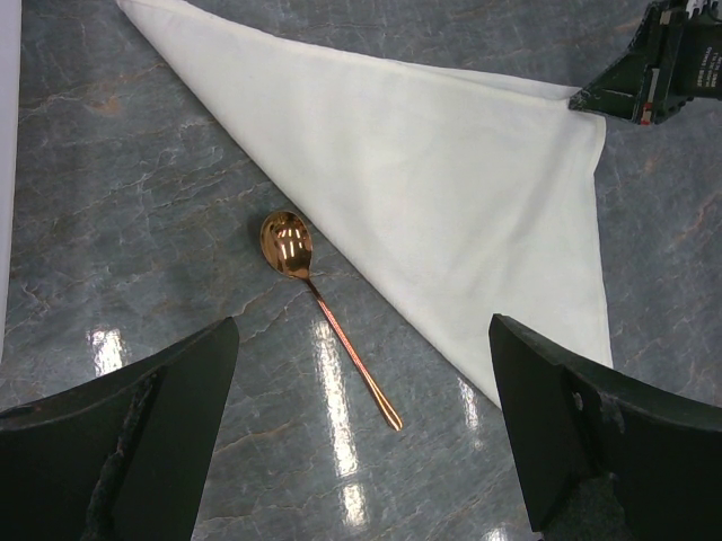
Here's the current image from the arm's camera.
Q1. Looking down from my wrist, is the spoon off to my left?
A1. Yes.

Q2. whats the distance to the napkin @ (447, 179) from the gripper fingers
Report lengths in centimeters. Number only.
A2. 29.8

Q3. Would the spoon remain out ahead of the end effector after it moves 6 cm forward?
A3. Yes.

